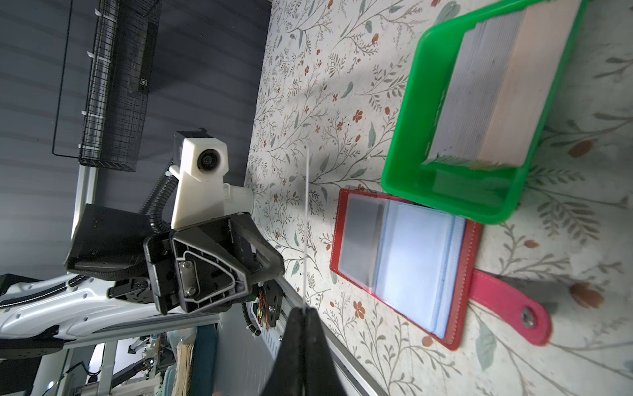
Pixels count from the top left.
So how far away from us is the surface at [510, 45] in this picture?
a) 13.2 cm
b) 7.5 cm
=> a
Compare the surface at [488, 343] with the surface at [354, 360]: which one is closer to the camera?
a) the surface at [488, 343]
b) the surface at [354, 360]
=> a
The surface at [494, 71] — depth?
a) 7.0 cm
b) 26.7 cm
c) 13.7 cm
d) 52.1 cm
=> c
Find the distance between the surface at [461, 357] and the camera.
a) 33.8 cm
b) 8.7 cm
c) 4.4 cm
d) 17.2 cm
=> d
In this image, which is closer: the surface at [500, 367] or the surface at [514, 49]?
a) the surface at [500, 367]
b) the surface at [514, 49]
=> b
